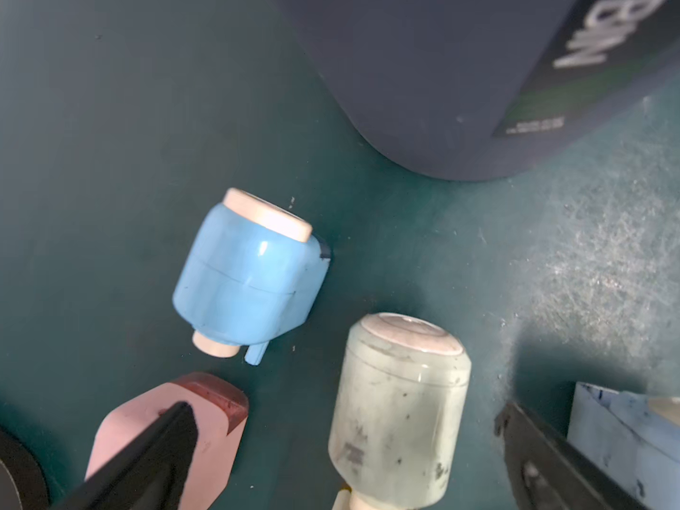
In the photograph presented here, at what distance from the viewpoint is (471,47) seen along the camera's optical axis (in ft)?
0.226

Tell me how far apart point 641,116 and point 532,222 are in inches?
3.30

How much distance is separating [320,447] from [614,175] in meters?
0.248

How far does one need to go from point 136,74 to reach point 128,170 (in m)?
0.079

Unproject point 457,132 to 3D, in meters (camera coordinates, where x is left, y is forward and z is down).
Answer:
(-0.045, 0.118, -0.043)

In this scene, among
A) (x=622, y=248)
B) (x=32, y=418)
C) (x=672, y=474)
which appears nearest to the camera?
(x=672, y=474)

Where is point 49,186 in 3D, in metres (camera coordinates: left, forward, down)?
(0.264, 0.295, -0.059)

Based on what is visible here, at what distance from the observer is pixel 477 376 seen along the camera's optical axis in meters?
0.201

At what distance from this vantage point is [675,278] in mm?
176

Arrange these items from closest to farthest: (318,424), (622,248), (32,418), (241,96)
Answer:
1. (622,248)
2. (318,424)
3. (241,96)
4. (32,418)

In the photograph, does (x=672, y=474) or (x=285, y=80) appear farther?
(x=285, y=80)

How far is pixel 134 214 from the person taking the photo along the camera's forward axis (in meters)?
0.270

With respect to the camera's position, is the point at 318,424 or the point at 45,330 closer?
the point at 318,424

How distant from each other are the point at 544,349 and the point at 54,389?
382 mm

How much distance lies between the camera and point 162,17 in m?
0.272

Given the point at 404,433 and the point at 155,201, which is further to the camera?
the point at 155,201

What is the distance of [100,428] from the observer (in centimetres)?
17.8

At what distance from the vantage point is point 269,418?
0.235 meters

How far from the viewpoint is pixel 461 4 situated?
58 millimetres

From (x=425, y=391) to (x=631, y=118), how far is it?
0.198 metres

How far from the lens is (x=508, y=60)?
7.0cm

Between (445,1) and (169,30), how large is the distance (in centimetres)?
29.9

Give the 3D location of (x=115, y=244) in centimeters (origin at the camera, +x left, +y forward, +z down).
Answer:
(18.9, 27.4, -0.9)
